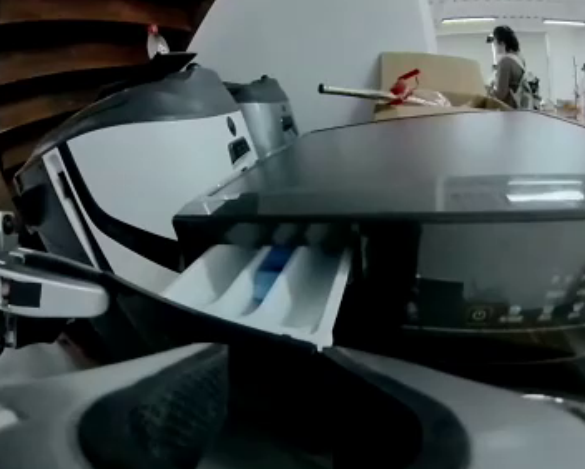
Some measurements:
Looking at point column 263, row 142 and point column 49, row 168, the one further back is point column 263, row 142.
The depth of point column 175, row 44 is 136.0 cm.
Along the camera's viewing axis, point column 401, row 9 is 106.3 cm out.
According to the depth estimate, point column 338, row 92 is 79.3 cm from the camera.
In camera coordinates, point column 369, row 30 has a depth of 117.0 cm.
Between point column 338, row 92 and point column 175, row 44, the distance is 139.3 cm.
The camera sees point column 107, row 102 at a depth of 40.7 cm.
